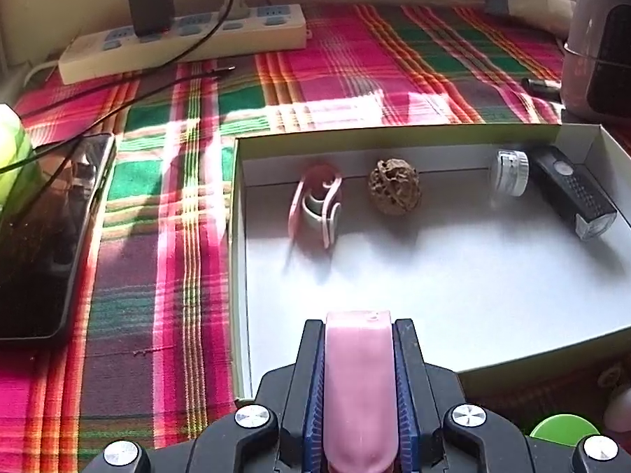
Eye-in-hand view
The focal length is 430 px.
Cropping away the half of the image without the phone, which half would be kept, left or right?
left

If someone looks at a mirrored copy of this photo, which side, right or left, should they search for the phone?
right

